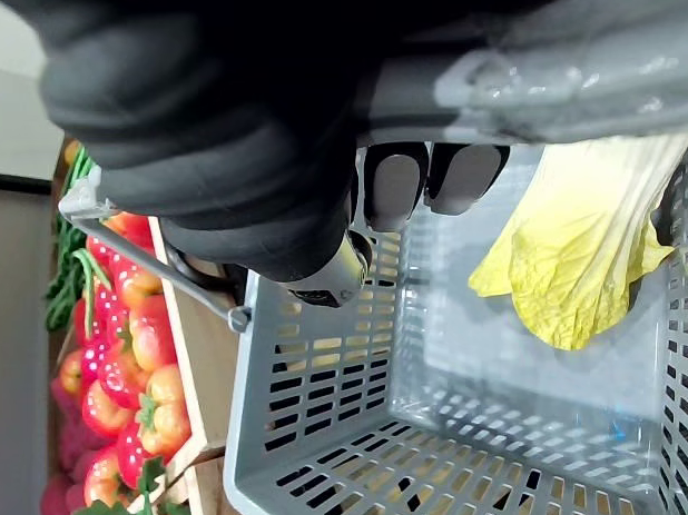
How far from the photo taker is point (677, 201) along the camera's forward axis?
0.709 feet

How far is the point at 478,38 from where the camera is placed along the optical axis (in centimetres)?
5.6

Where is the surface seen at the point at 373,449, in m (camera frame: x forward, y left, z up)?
(0.288, -0.025, -0.167)

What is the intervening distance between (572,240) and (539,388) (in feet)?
0.41

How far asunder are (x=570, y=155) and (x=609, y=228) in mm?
56

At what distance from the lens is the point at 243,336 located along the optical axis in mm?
239

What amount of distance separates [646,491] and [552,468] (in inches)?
2.26

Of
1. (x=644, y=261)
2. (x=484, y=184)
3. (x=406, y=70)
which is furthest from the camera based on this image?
(x=644, y=261)

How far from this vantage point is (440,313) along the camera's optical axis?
32.9 cm

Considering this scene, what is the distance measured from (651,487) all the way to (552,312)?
5.31 inches

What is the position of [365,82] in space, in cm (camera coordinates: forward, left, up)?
(6.4, -0.4, 3.3)

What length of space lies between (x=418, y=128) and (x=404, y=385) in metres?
0.31

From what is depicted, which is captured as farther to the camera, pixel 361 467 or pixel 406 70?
pixel 361 467

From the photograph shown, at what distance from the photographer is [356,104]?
0.217 feet

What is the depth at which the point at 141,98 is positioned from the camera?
42 mm

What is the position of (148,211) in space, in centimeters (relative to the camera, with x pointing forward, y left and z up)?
(6.3, 3.7, 0.9)

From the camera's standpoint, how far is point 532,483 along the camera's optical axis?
0.25 meters

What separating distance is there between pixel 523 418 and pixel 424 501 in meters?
0.12

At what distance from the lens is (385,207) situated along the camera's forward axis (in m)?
0.10

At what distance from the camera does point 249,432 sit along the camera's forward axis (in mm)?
242

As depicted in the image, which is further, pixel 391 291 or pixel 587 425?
pixel 391 291

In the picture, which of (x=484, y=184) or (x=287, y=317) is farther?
(x=287, y=317)

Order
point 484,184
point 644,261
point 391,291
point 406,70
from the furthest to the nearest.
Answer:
point 391,291
point 644,261
point 484,184
point 406,70
